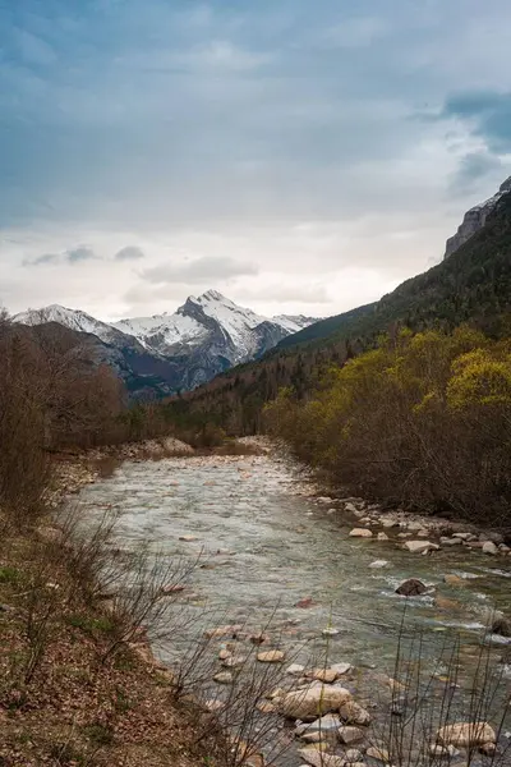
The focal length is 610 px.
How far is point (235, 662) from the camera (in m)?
8.59
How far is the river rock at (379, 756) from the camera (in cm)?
628.5
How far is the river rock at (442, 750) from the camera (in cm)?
610.7
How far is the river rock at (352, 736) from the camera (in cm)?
663.7
